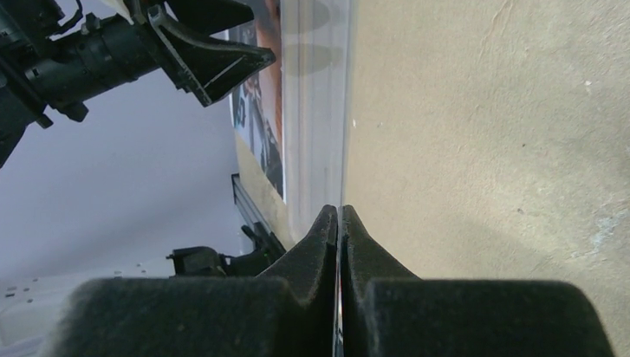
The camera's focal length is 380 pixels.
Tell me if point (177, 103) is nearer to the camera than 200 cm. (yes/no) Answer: yes
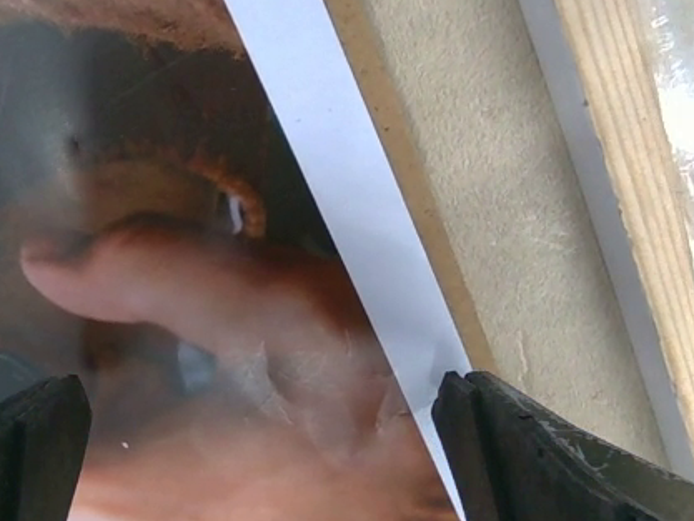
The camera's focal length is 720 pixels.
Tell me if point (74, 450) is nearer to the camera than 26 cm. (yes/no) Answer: yes
